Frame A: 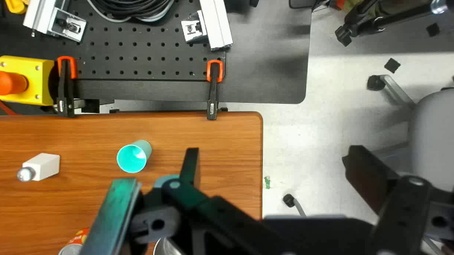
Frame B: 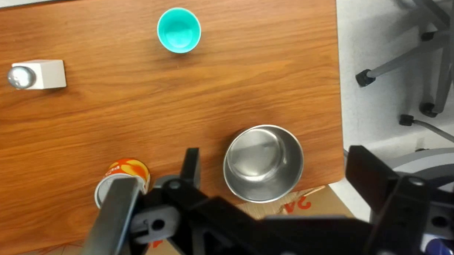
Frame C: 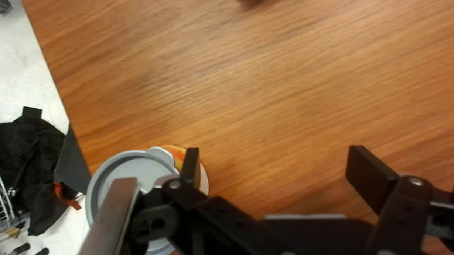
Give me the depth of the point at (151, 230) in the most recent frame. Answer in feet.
about 0.4ft

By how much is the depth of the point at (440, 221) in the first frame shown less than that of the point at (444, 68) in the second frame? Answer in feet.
3.5ft

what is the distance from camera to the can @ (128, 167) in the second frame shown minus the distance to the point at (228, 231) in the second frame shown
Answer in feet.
about 0.9ft

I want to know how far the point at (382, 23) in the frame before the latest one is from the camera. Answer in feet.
about 3.9ft

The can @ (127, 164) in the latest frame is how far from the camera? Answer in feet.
about 0.5ft

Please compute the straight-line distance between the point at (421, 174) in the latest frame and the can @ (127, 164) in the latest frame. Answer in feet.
about 0.6ft

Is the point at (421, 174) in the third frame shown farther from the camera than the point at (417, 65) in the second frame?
nope

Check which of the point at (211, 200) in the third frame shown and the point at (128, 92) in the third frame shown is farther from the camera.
the point at (128, 92) in the third frame shown

